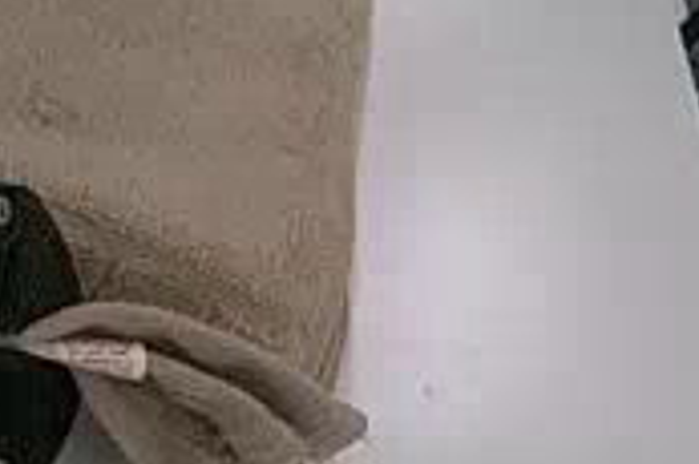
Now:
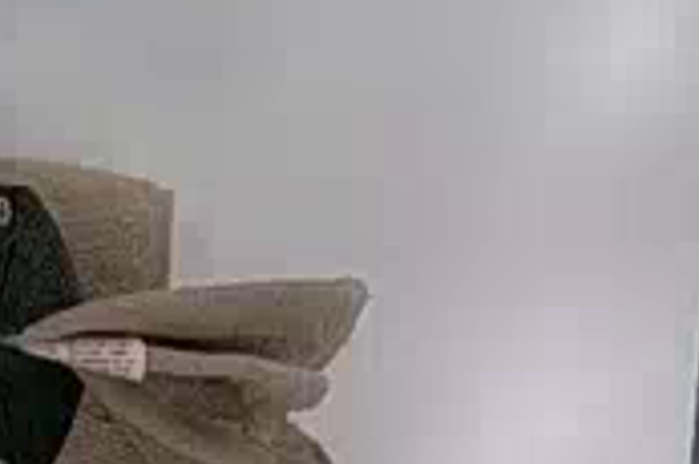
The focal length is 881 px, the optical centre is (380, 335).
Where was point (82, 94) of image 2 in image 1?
out of view
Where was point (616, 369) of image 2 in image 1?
out of view
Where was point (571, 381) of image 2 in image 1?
out of view
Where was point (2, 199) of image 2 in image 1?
on the gripper
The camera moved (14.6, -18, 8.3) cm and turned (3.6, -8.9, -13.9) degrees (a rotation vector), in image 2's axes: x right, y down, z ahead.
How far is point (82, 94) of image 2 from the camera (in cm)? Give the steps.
In image 1: out of view, so can't triangulate
Estimated depth ≈ 33.1 cm
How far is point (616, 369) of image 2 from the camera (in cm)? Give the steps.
In image 1: out of view, so can't triangulate
Estimated depth ≈ 42.3 cm
